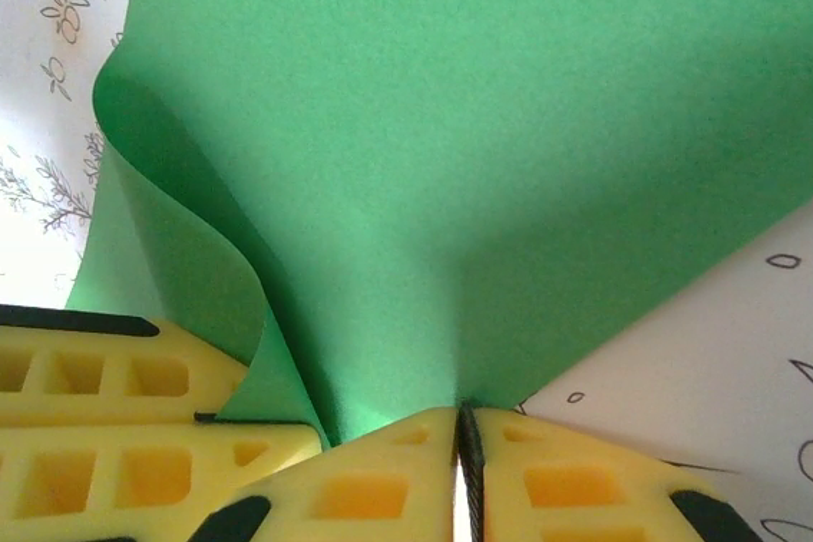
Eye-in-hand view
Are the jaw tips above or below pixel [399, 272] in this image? below
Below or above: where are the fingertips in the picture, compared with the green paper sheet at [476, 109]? below
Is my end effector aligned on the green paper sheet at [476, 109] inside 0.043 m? nope
